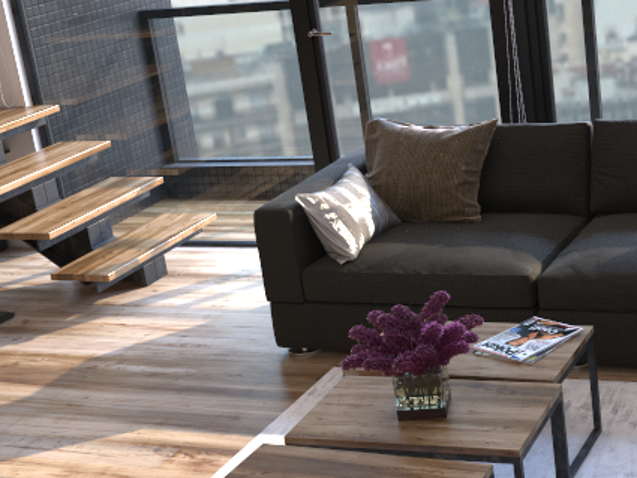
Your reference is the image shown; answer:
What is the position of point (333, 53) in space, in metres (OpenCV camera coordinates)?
(0.07, -0.83, 6.01)

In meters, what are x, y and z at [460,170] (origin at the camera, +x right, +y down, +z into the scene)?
(0.55, -0.26, 5.08)

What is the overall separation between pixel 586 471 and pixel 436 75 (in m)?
2.48

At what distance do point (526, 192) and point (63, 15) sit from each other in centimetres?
266

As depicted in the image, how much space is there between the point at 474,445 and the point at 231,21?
336cm

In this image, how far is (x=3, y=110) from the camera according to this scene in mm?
6771

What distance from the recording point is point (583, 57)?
5485 millimetres

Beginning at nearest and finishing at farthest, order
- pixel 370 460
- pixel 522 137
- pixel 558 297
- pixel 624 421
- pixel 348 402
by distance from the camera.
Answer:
pixel 370 460 → pixel 348 402 → pixel 624 421 → pixel 558 297 → pixel 522 137

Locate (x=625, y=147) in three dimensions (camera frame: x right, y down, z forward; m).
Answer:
(1.15, -0.34, 4.91)

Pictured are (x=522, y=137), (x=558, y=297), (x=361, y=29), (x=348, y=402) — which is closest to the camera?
(x=348, y=402)

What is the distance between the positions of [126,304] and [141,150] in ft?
3.34

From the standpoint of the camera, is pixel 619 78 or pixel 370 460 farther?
pixel 619 78

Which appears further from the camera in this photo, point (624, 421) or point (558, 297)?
point (558, 297)

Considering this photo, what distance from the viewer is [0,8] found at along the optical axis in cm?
667

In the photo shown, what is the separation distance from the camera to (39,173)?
243 inches

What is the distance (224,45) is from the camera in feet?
20.5

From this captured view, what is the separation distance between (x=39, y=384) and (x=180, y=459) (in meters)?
1.05

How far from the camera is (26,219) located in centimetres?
611

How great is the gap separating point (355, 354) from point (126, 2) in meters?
3.40

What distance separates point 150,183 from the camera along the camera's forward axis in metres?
6.47

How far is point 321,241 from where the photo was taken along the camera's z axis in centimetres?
492

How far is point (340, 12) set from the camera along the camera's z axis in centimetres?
593

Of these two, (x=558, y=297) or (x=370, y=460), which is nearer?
(x=370, y=460)
